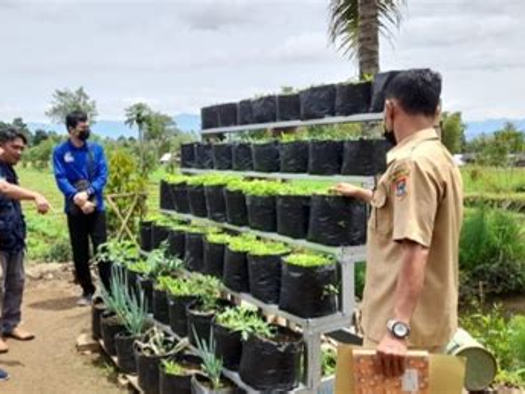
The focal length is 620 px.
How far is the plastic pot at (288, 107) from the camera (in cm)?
408.8
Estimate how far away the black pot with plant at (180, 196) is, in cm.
485.2
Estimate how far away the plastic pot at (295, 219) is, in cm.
349.8
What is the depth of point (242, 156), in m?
4.477
